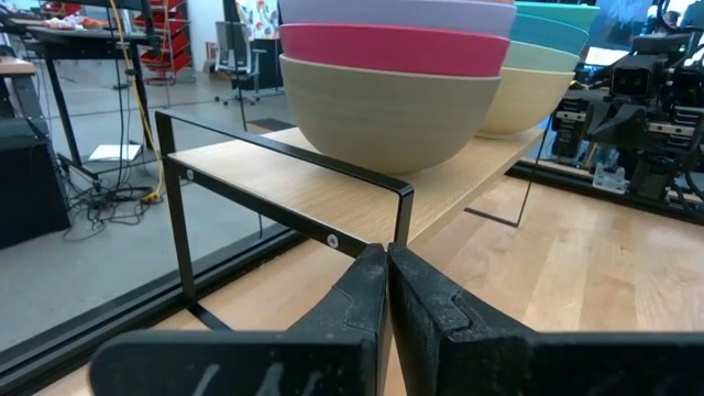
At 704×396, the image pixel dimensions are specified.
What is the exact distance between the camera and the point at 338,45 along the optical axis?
18.3 cm

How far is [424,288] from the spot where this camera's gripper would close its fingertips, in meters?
0.034

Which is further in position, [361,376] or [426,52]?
[426,52]

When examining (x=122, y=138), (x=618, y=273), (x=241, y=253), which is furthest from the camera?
(x=122, y=138)

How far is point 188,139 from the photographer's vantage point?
3.416m

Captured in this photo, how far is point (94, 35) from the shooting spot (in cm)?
201.9

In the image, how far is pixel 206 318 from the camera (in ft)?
1.026

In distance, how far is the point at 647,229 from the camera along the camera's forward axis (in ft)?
1.783

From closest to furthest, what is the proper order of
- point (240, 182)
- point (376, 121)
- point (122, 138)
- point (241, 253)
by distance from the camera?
point (376, 121) < point (240, 182) < point (241, 253) < point (122, 138)

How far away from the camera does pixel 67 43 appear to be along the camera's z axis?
6.615ft

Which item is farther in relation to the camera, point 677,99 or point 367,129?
point 677,99

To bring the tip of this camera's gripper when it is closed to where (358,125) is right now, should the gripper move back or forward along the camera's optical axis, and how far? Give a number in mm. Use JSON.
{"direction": "forward", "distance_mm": 96}

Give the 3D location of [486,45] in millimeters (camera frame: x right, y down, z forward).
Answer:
(72, -85, 194)

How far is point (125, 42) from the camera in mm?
2195

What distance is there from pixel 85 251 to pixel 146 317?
74.35 inches

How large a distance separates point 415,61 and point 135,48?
277.3cm

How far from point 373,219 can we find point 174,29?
660.3 centimetres

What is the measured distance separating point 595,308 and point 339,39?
0.370m

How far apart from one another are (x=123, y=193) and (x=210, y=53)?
12.848 feet

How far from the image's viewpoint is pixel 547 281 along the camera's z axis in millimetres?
404

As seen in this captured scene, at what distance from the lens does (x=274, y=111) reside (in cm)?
484.8

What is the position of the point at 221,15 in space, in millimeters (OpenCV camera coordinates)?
(-1968, -2733, 5205)

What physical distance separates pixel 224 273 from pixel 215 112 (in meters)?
4.549

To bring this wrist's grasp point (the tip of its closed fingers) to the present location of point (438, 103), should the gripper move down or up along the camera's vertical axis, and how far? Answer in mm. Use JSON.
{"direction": "up", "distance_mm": 73}

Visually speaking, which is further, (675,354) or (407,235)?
(407,235)

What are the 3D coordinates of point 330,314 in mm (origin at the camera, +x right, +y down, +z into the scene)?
(-4, 20, 64)

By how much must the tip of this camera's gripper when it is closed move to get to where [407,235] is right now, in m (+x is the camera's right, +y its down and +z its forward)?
(0.016, -0.002, 0.068)
